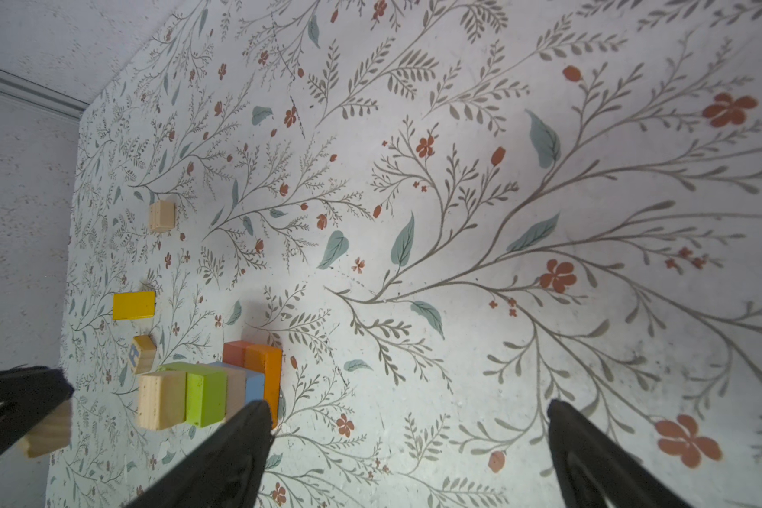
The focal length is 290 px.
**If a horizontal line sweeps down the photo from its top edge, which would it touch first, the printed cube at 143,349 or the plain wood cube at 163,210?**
the plain wood cube

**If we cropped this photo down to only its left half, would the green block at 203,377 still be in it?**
yes

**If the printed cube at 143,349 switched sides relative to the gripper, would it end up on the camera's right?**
yes

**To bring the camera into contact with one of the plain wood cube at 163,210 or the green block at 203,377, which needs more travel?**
the plain wood cube

